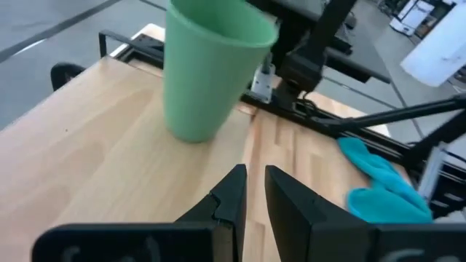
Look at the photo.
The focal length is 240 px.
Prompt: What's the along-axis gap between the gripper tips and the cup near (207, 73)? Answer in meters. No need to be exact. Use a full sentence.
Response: Depth-wise, along the approach, the cup near (207, 73) lies in front of the fingers by 0.08 m.

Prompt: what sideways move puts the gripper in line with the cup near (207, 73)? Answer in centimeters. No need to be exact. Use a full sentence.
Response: The left/right displacement of the cup near (207, 73) relative to the tool tip is 3 cm to the left.

